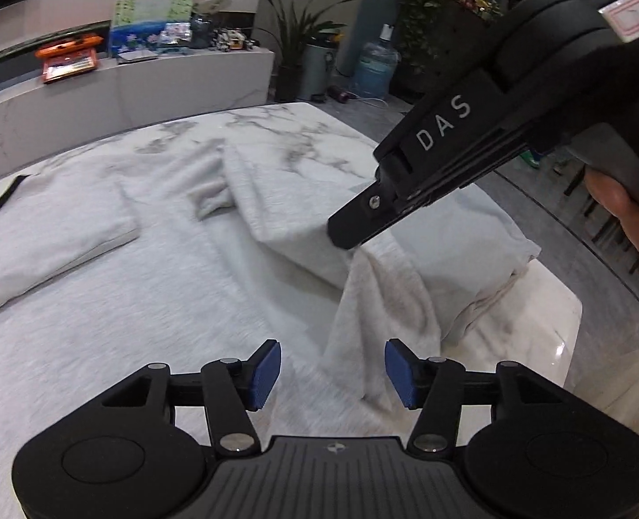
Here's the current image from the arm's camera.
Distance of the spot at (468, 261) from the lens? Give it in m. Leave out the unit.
0.267

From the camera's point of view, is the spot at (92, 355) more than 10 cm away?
yes

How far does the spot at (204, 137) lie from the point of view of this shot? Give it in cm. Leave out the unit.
39.6

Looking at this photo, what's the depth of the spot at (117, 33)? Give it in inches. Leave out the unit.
38.3

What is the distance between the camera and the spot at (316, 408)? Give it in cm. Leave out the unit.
18.6

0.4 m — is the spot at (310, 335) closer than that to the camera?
yes

